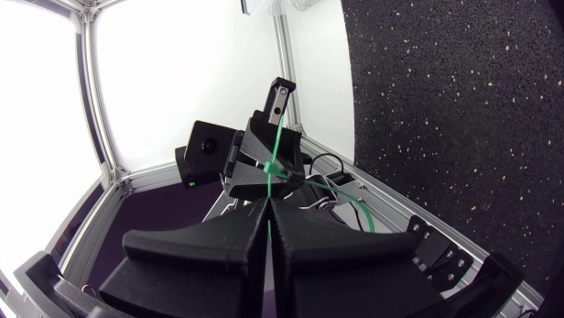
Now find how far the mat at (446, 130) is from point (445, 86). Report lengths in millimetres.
around 67 millimetres

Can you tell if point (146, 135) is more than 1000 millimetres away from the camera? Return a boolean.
false

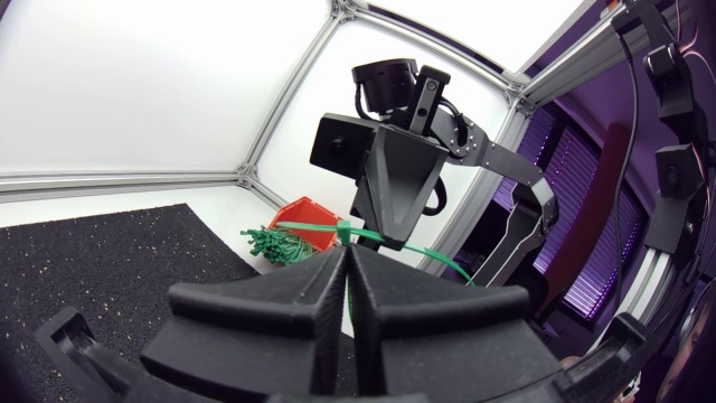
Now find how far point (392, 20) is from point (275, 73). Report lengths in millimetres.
around 445 millimetres

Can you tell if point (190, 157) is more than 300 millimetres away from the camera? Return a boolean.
true

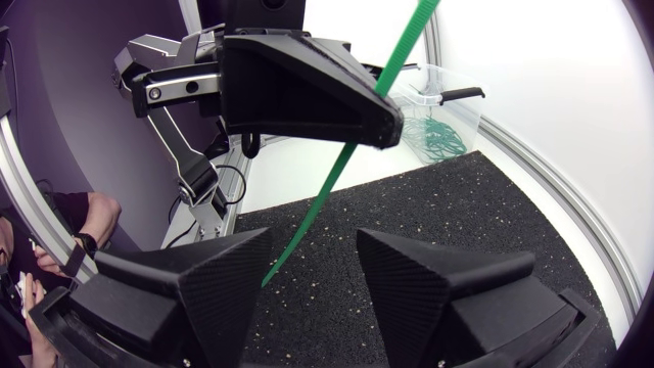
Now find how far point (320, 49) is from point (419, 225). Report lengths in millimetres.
around 345 millimetres

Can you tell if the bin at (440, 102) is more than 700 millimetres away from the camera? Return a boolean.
false

